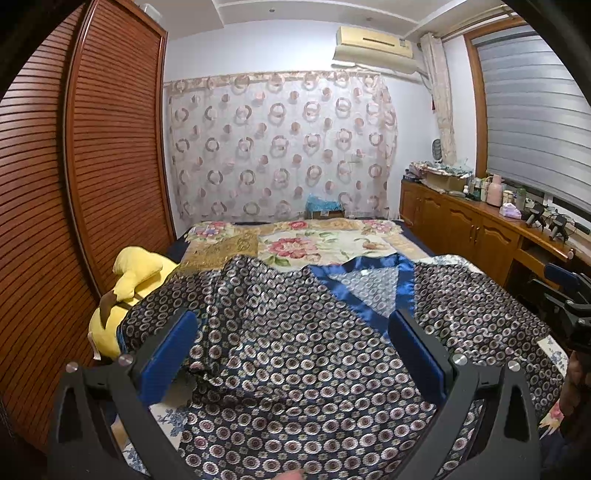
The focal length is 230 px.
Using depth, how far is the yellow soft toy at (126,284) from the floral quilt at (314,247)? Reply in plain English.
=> The estimated distance from the floral quilt at (314,247) to the yellow soft toy at (126,284) is 95 cm.
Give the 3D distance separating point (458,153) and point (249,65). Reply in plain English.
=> Point (458,153) and point (249,65) are 218 cm apart.
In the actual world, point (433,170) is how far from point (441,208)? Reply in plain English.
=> The vector from point (433,170) to point (441,208) has a length of 33 cm.
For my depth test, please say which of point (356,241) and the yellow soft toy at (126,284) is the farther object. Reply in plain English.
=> Of the pair point (356,241) and the yellow soft toy at (126,284), the one farther out is point (356,241).
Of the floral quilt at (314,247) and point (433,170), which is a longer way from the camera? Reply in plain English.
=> Checking the floral quilt at (314,247) against point (433,170), the farther from the camera turns out to be point (433,170).
